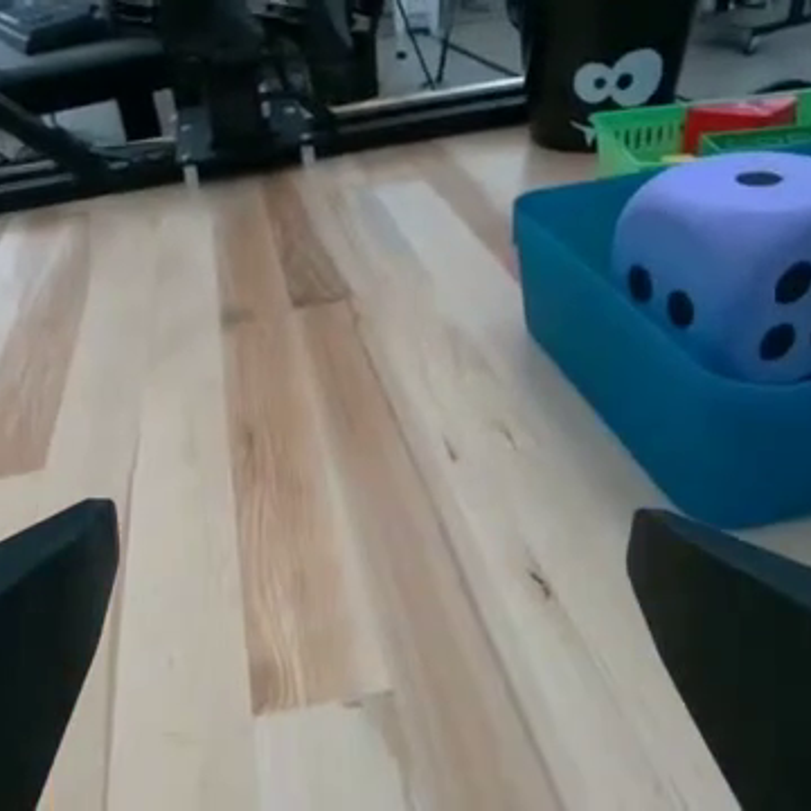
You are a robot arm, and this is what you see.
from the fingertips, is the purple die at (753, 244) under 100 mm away nope
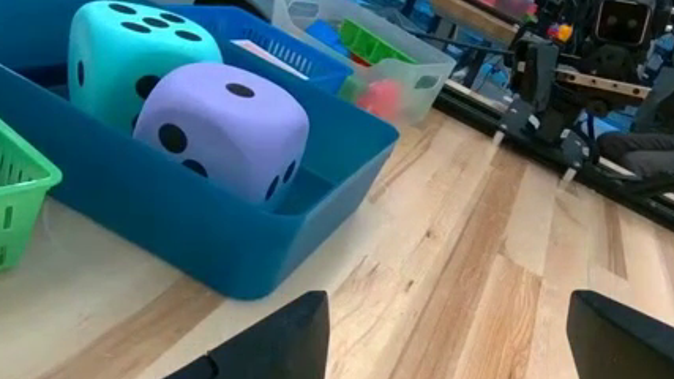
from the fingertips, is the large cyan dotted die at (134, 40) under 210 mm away nope
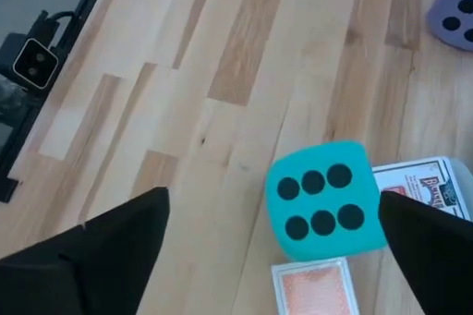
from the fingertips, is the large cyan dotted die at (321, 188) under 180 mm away yep
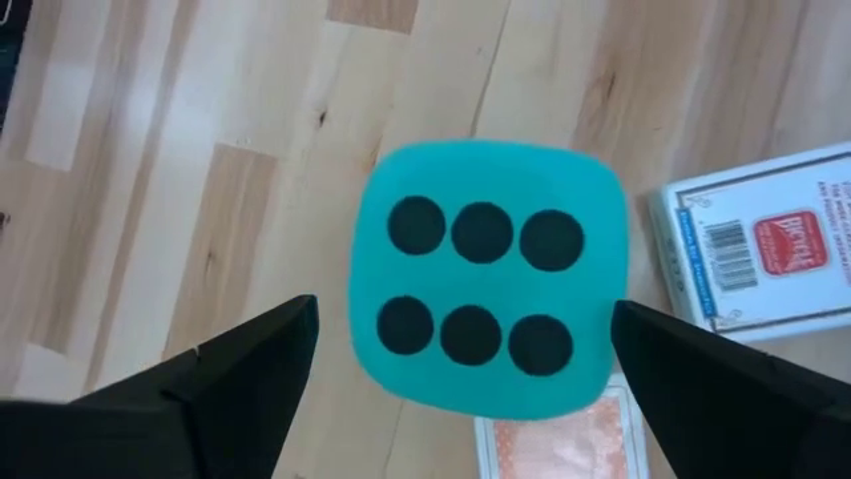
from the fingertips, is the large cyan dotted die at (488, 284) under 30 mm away yep
